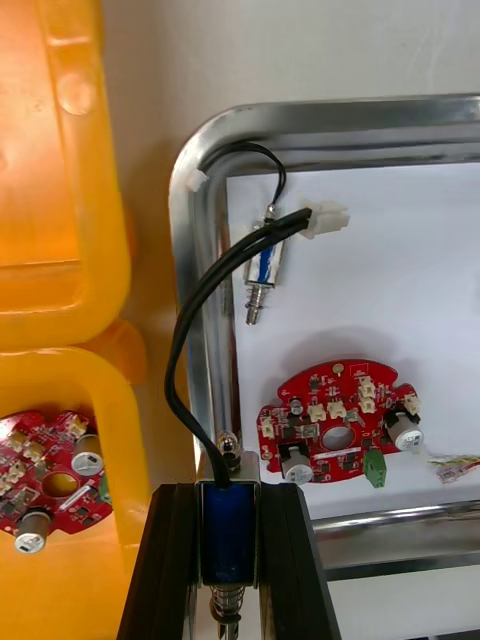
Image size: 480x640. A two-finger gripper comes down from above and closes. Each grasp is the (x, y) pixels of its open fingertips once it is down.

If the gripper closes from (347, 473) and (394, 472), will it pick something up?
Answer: Yes

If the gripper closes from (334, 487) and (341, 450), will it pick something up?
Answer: No

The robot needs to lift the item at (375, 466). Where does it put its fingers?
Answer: [[347, 468], [397, 465]]

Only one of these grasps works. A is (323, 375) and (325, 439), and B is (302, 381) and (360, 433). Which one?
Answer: A

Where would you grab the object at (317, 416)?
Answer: [[324, 387], [324, 429]]

